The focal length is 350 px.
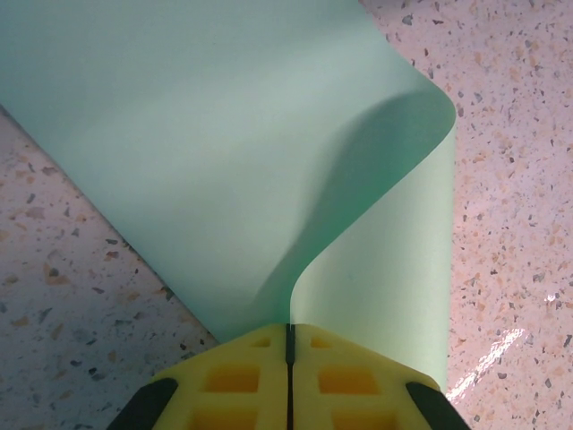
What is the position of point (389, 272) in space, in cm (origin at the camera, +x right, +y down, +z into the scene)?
(2.9, 1.6, 9.8)

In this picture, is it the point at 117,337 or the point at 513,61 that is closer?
the point at 117,337

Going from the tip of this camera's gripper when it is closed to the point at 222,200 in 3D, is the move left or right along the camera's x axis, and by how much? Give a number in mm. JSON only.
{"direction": "left", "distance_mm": 18}

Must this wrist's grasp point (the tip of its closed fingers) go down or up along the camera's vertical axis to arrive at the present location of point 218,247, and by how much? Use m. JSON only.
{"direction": "up", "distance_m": 0.026}

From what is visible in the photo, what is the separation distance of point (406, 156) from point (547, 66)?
0.258 ft

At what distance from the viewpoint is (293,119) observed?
99mm

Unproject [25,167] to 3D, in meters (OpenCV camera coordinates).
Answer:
(-0.060, -0.011, 0.079)

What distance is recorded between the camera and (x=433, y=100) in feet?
0.363

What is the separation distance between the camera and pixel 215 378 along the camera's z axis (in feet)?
0.220

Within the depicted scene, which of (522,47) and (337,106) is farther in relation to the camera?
(522,47)

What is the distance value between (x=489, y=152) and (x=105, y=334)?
0.431 ft

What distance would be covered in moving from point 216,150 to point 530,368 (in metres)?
0.134

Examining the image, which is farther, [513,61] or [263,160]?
[513,61]

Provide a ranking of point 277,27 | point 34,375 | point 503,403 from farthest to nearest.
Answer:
point 503,403 > point 277,27 > point 34,375

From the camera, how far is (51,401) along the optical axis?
79 millimetres

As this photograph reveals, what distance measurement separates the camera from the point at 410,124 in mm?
107

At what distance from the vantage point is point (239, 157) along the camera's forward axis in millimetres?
93

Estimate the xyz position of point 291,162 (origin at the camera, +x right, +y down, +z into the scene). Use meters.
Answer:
(0.001, -0.015, 0.098)

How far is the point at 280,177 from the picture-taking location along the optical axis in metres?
0.097

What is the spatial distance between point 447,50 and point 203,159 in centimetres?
9.0

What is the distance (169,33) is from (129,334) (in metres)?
0.077

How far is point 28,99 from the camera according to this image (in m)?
0.079

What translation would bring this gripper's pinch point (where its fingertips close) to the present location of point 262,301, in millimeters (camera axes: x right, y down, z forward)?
(-8, -11, 1)

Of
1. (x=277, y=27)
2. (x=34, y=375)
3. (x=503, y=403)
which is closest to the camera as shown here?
(x=34, y=375)

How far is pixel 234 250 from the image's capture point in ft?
0.303

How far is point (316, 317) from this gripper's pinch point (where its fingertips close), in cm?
0.9

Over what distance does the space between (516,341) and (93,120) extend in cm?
15.1
